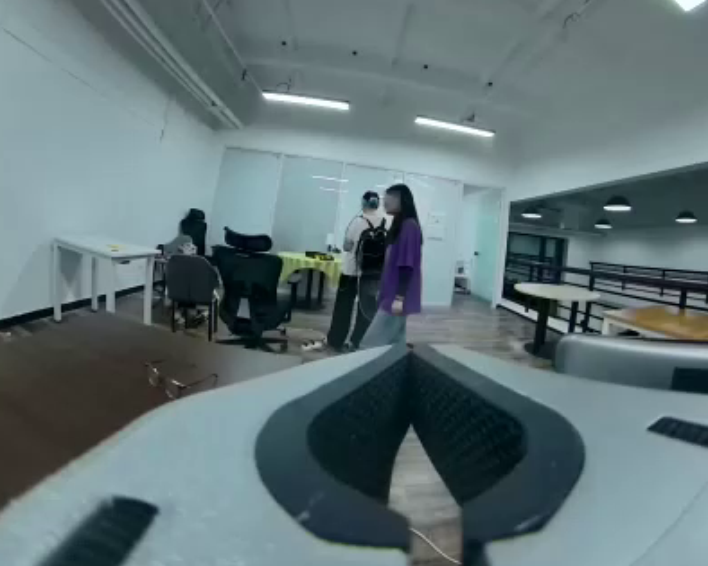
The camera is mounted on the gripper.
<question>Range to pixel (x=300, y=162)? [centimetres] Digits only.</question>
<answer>411.6</answer>
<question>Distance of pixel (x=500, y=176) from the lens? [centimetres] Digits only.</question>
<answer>416.3</answer>
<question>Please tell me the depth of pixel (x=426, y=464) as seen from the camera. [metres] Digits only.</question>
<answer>1.529</answer>
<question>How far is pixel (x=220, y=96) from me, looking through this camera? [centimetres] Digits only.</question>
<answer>332.9</answer>
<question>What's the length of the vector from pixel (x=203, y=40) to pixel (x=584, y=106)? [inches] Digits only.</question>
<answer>209.8</answer>
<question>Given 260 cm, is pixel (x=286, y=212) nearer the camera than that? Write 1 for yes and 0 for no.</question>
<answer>0</answer>
